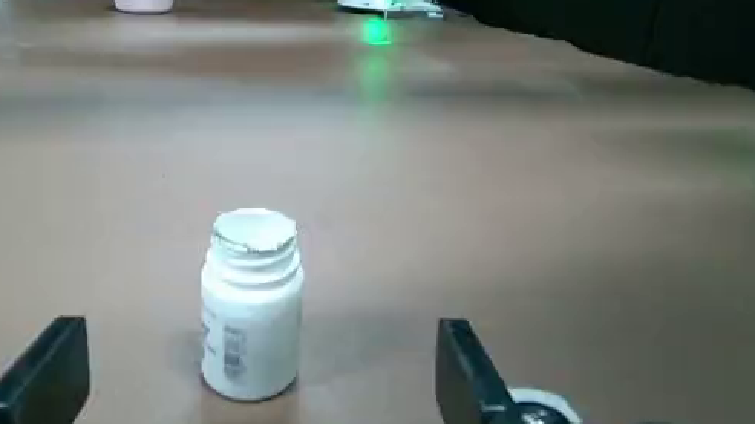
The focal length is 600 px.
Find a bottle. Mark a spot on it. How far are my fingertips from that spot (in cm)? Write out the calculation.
Where the fingertips would meet: at (266, 326), depth ≈ 15.6 cm
Bottle: at (253, 277), depth ≈ 17.9 cm
Ahead = object depth - fingertip depth = 17.9 - 15.6 = 2.3 cm
Right of the fingertips ≈ -0.5 cm
Down from the fingertips ≈ -0.7 cm
Straight-line distance = sqrt(ahead^2 + right^2 + down^2) = sqrt(2.3^2 + (-0.5)^2 + (-0.7)^2) = 2.5 cm
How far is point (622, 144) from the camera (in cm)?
47.1
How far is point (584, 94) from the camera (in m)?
0.63
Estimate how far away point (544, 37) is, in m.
1.02
